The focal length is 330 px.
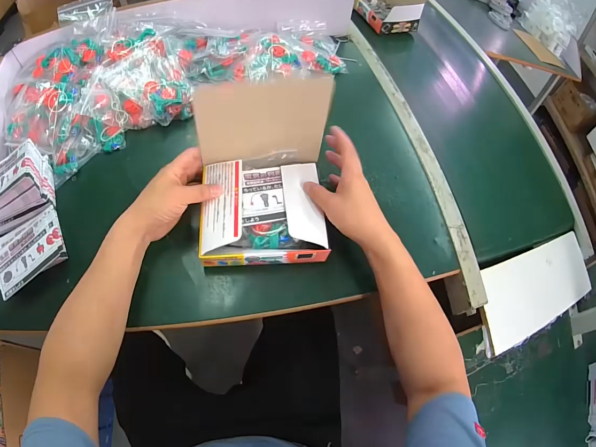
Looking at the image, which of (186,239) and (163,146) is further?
(163,146)

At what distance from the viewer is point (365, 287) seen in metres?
0.470

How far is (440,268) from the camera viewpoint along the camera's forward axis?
486mm

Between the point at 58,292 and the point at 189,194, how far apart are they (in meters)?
0.285

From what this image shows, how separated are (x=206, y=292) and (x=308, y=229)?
0.160m

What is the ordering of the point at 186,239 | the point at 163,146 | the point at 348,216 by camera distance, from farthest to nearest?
the point at 163,146 → the point at 186,239 → the point at 348,216

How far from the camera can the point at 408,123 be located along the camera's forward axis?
1.970 feet

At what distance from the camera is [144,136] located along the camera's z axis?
53.1 centimetres

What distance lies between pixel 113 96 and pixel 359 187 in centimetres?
45.8

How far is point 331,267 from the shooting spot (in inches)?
18.35

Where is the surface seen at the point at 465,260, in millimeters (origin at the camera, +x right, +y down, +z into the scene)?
(283, 60, 497)

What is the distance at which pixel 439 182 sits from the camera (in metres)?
0.550

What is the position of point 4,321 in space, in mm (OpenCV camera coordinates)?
(-466, 169, 359)

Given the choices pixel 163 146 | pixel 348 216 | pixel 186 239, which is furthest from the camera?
pixel 163 146

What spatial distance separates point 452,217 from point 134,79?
2.012 ft

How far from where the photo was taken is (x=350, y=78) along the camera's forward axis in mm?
654

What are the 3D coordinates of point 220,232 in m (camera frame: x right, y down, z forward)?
(-0.096, 0.012, 0.405)

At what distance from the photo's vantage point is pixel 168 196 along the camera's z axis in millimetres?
386

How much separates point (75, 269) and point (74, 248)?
0.112 ft

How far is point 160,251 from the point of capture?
0.455 m

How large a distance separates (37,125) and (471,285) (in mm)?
804
